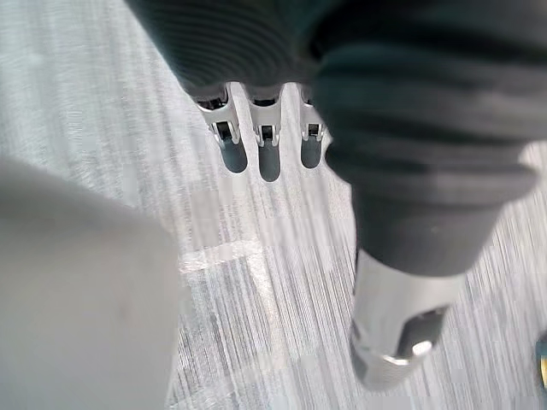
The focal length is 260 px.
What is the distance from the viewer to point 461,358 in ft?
2.912

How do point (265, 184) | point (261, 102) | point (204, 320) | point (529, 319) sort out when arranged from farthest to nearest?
point (529, 319), point (265, 184), point (204, 320), point (261, 102)

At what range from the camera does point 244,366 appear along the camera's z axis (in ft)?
1.783

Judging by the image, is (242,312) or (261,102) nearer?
(261,102)

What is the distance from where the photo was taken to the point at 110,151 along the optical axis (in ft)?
1.500

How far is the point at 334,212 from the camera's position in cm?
68.1

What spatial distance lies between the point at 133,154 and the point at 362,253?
51.0 cm

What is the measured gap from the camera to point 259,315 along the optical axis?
56.7 centimetres

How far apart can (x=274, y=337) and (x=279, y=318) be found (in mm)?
42

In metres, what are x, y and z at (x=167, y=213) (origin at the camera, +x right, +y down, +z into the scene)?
(-0.217, 0.001, 0.492)

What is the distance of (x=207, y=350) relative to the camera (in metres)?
0.511

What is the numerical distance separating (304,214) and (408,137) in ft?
1.931

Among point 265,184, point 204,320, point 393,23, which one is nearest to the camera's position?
point 393,23

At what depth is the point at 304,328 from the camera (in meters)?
0.617

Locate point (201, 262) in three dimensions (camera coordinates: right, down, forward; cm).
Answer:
(-16.0, 10.0, 51.6)

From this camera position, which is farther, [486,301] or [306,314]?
[486,301]

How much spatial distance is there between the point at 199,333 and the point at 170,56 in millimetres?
537

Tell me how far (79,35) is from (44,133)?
0.189 meters

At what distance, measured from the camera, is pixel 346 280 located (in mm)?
684

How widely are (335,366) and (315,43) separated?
74.2cm

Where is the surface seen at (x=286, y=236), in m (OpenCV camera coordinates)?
(0.014, 0.056, 0.610)

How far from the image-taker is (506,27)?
3.9 centimetres

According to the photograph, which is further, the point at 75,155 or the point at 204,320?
the point at 204,320
